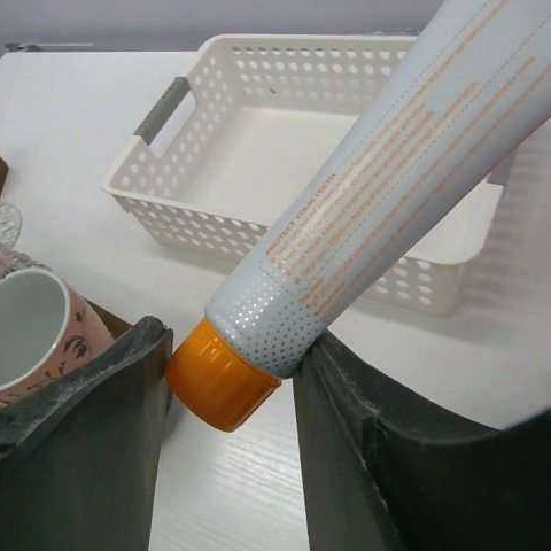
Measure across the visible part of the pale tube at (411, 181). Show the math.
Physical size ~ 3.1 cm
Edge pixels: (354, 123), (444, 215)
Size in the image = sqrt((444 - 354)**2 + (215 - 123)**2) = 129 px
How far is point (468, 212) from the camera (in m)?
0.385
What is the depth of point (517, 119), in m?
0.106
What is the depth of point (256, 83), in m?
0.508
